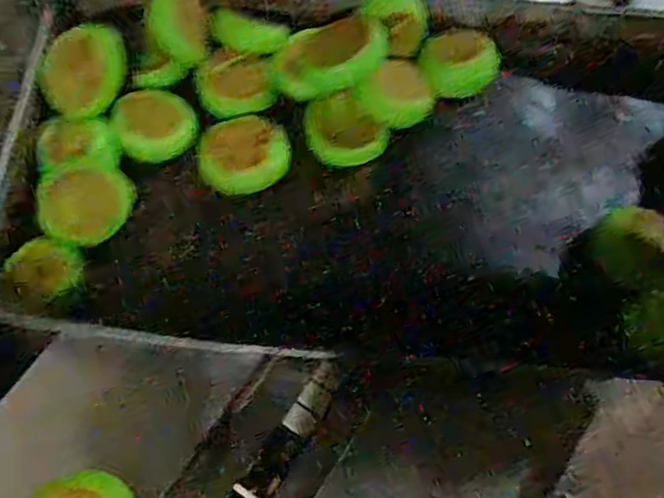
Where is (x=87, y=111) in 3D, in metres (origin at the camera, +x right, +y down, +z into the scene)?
(-0.234, -0.132, 0.599)

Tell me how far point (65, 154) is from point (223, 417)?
0.28 m

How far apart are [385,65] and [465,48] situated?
0.10 metres

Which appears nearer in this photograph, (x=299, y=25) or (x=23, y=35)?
(x=23, y=35)

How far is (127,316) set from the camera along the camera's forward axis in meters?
0.57

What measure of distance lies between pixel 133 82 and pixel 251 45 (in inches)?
4.88

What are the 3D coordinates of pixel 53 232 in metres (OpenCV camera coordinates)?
(-0.251, -0.014, 0.563)

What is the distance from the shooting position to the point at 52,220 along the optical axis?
22.21 inches

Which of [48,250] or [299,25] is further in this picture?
[299,25]

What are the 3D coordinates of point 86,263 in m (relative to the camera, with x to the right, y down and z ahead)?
(-0.226, 0.013, 0.576)

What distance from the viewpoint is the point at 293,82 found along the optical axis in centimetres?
62.5

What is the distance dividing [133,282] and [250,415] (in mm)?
165

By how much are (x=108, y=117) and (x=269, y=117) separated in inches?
6.17

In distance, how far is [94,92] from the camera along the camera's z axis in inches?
23.78

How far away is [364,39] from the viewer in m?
0.61

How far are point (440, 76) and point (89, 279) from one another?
1.292ft

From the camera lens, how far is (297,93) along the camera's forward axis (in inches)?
24.55

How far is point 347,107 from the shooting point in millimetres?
618

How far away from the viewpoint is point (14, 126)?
0.56m

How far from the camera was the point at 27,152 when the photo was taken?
0.56 m

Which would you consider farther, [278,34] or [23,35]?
[278,34]
